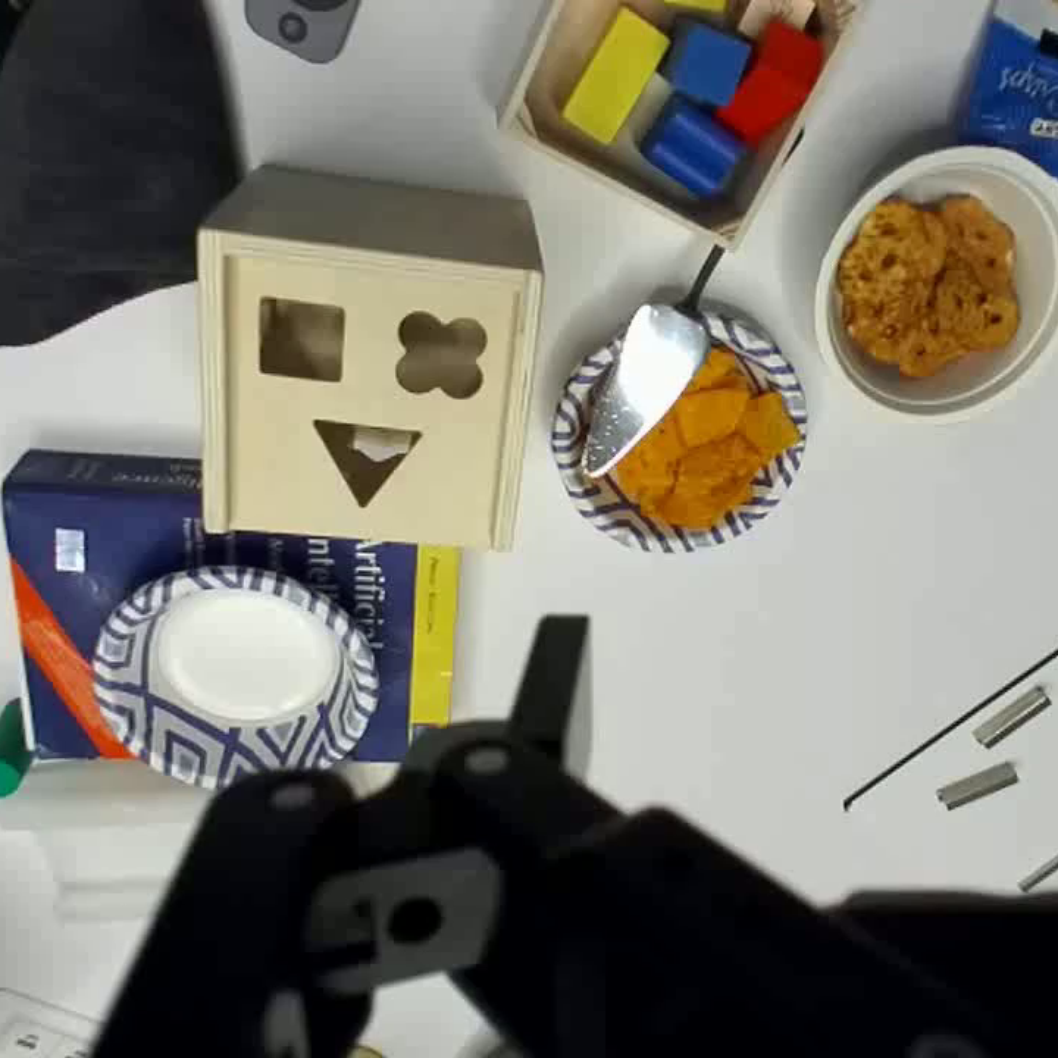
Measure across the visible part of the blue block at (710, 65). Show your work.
Real size ≈ 3.6 cm
Edge pixels: (670, 50), (741, 77)
Size in the image = √((741 - 670)² + (77 - 50)²) = 76 px
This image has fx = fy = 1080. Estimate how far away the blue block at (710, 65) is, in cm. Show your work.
Distance = focal length · real size / size in the image = 1080 · 3.6 / 76 = 51.2 cm
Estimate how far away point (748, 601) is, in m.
0.733
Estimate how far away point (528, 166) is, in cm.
57.7
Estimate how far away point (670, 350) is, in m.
0.596
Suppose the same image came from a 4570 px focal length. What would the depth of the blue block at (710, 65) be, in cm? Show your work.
Distance = focal length · real size / size in the image = 4570 · 3.6 / 76 = 216.5 cm
